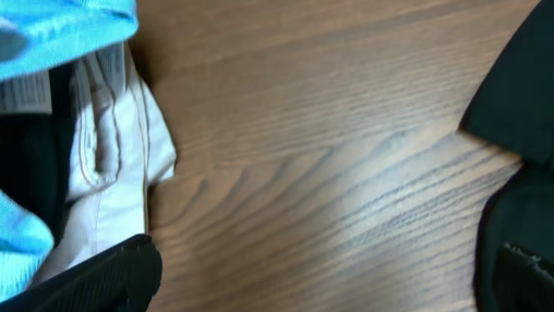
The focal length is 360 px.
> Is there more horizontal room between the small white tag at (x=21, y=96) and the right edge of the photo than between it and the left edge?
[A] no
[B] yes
[B] yes
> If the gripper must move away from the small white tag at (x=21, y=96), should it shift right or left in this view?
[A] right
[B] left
[A] right
